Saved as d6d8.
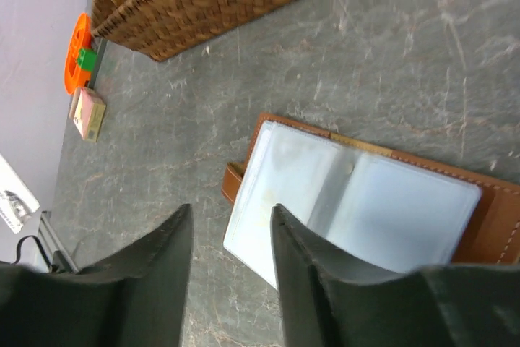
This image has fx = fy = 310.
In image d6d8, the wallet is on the right.
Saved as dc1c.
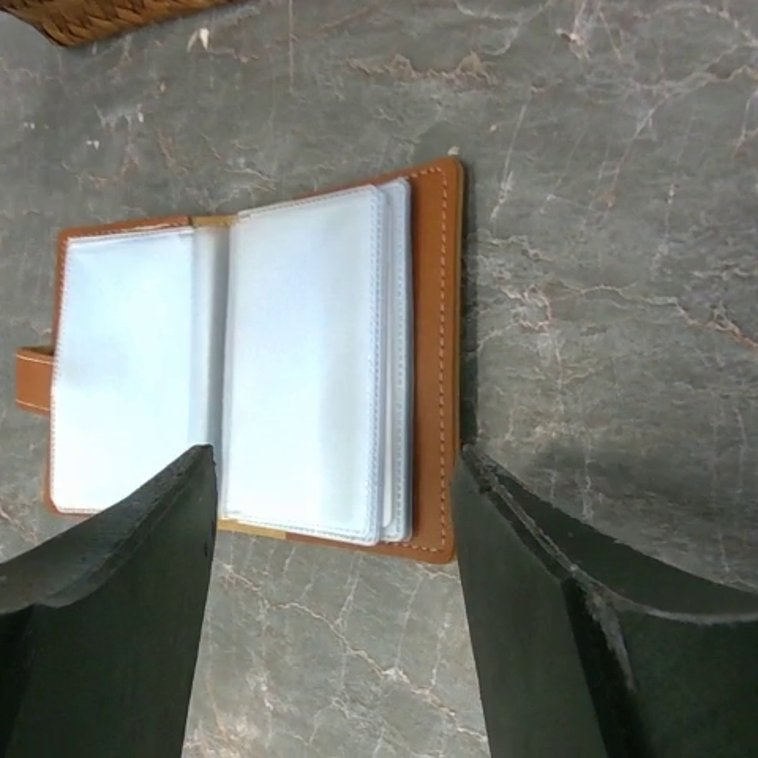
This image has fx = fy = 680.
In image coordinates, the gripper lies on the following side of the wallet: right.
